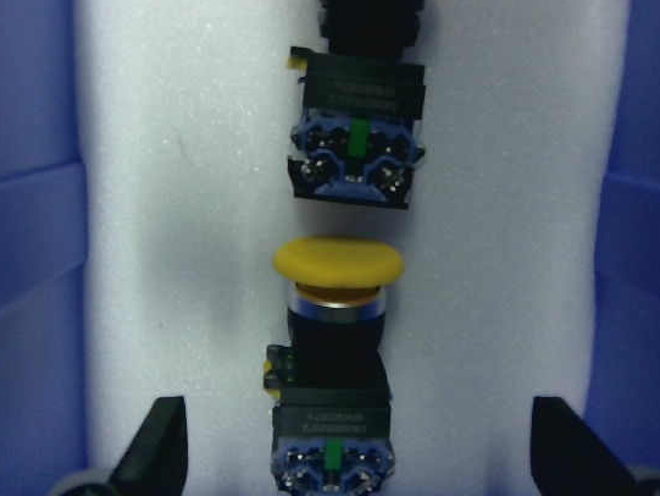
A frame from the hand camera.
Q: Is the yellow button at (319, 260) right of the gripper or left of it? Return JSON.
A: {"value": "left"}
Q: What planar move lines the claw up with the blue plastic bin at (6, 193), no forward motion? (in mm) Return JSON. Count left and down as positive.
A: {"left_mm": 97, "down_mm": -61}
Q: In this picture, how far from the camera is the yellow button at (319, 260)? (in mm) Return JSON.
A: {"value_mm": 165}
